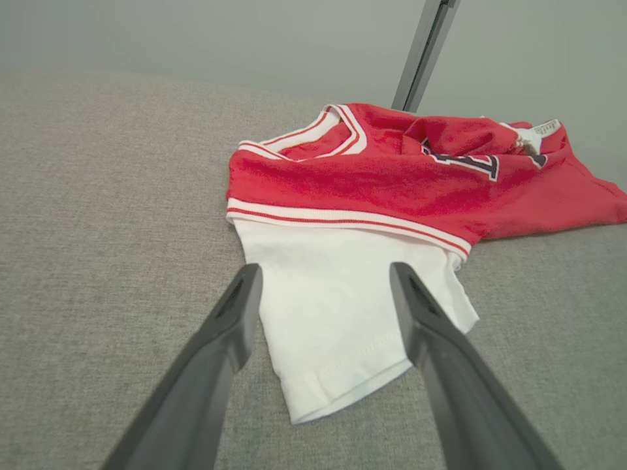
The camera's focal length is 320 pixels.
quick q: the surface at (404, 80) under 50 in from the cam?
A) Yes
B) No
A) Yes
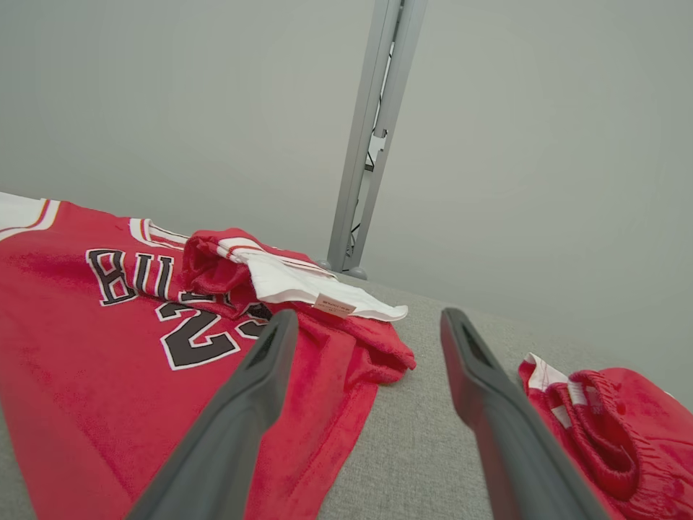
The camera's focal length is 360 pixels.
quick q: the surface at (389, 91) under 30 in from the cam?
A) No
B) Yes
B) Yes
